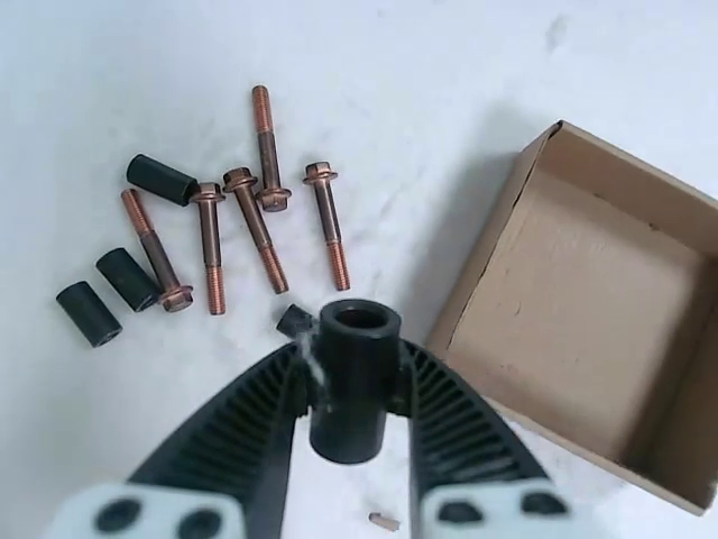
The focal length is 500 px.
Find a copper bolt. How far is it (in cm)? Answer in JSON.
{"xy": [175, 298], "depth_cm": 27.4}
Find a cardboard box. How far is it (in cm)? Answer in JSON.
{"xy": [579, 317], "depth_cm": 30.4}
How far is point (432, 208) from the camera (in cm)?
30.2
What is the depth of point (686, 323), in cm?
31.0
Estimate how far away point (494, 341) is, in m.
0.298
